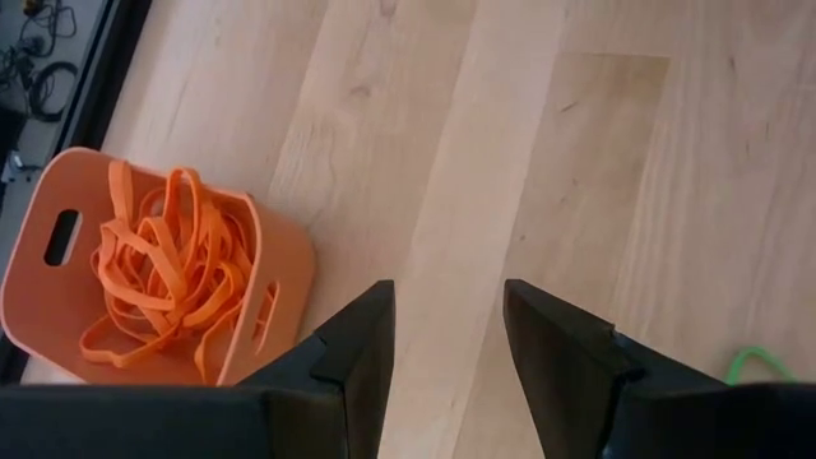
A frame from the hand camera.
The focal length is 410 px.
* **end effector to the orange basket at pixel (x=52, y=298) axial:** 3.9in
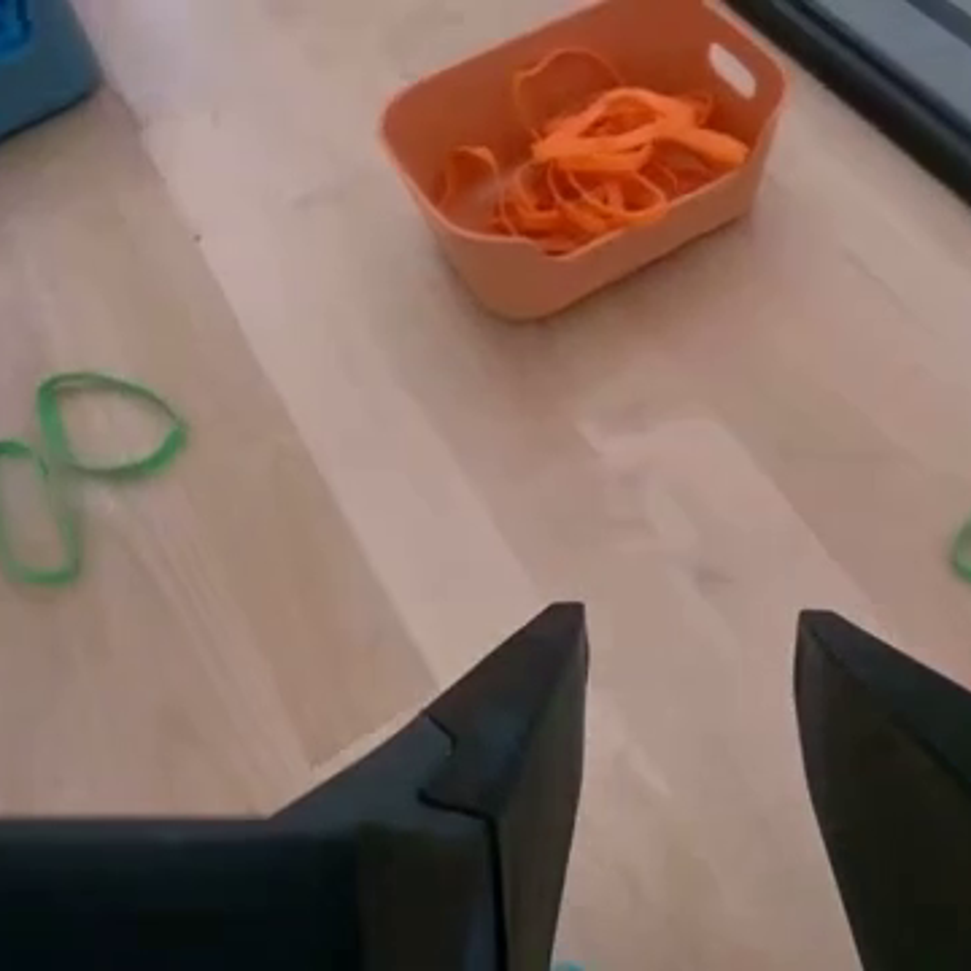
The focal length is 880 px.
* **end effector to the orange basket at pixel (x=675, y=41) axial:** 13.2in
